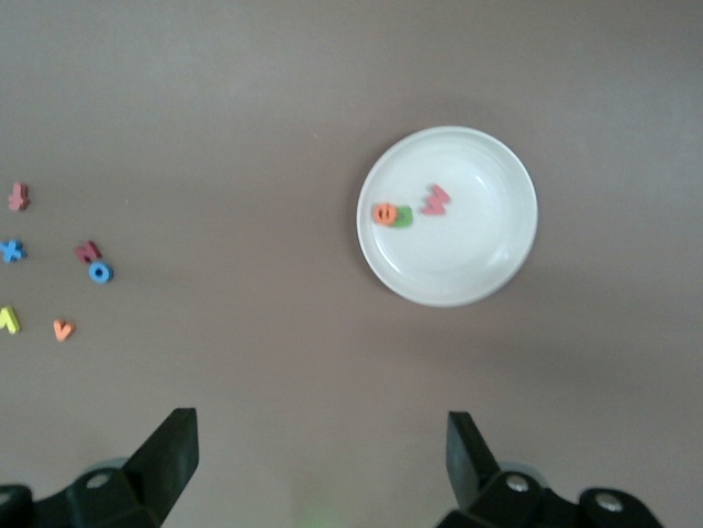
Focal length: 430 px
On which side, left or right, of the fingers is the beige plate at <472, 259>? Answer: The beige plate at <472, 259> lies to the gripper's right.
Compute the distance along the gripper's forward axis from the finger tips to the beige plate at <472, 259>. Answer: Counting only the direction the gripper points, the beige plate at <472, 259> is ahead of the jaw tips by 34.0 cm.
Do the fingers need to come up or go down in the wrist cam's view to aim at the beige plate at <472, 259>? Answer: To face the beige plate at <472, 259> head-on, the arm should shift in its camera frame up.
